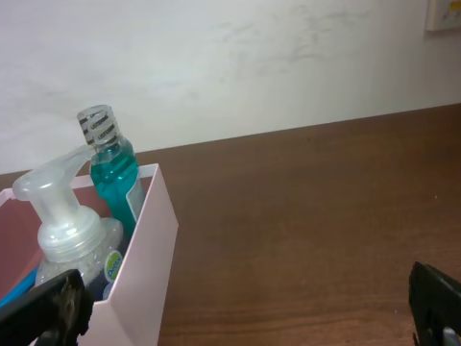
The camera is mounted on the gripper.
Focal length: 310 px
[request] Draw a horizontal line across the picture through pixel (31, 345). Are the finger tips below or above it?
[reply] above
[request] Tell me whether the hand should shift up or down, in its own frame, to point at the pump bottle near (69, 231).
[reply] down
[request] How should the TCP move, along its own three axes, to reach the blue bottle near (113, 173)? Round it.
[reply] left by 11 cm / down by 5 cm / forward by 19 cm
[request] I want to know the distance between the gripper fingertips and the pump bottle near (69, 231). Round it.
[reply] 17 cm
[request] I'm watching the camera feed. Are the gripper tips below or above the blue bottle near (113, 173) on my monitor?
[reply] below
